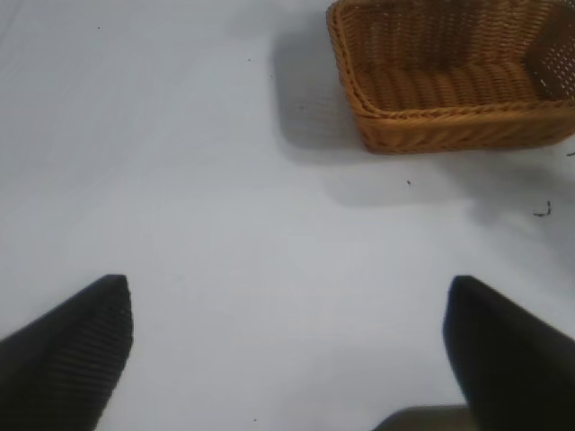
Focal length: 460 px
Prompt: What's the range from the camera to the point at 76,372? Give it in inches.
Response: 3.8 in.

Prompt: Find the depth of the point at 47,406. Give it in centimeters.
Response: 8.5 cm.

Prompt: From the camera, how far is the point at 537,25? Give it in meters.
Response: 0.536 m.

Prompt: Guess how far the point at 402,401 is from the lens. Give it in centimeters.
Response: 33.9 cm.

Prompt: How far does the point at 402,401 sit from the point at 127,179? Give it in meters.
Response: 0.328 m.

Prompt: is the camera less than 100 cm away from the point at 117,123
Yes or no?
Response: Yes.

